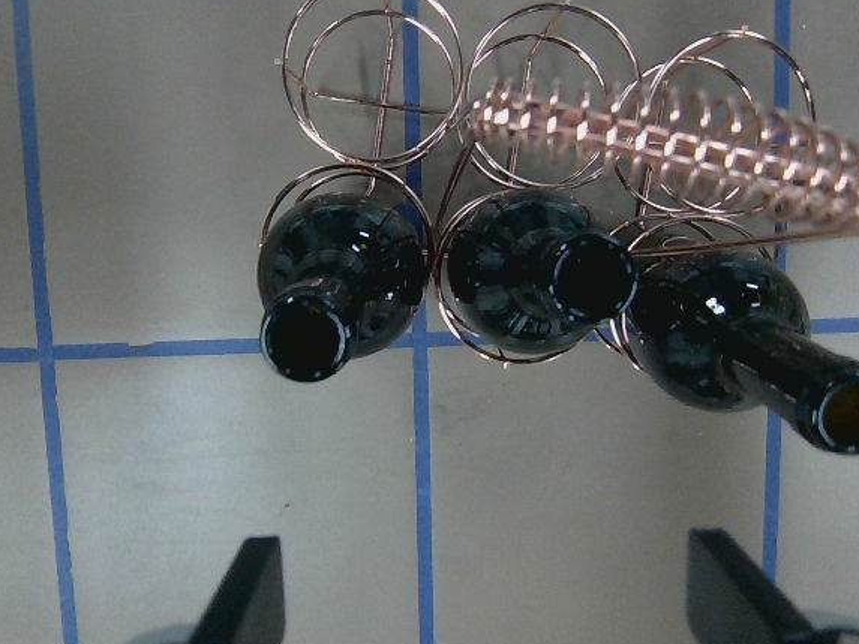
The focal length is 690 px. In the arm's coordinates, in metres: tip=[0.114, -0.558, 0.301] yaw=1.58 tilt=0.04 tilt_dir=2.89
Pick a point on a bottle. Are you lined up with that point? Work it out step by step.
Bottle: pixel (341, 313)
Going straight down, the gripper lands at: (444, 360)
Gap right in the image ~ -0.036 m
Gap up in the image ~ 0.052 m
Image right, in the arm's axes = (cos(yaw), sin(yaw)) = (cos(1.58), sin(1.58)) = (-0.009, 1.000)
Image up, in the arm's axes = (-sin(yaw), cos(yaw)) = (-1.000, -0.009)
Move = gap right * image right + gap up * image up = -0.036 * (-0.009, 1.000) + 0.052 * (-1.000, -0.009) = (-0.052, -0.036) m
Target = tip + move = (0.114, -0.558) + (-0.052, -0.036) = (0.062, -0.594) m
Length of the move = sqrt((-0.052)**2 + (-0.036)**2) = 0.063 m
Lined up (within 0.02 m)? 0.063 >= 0.02, so no
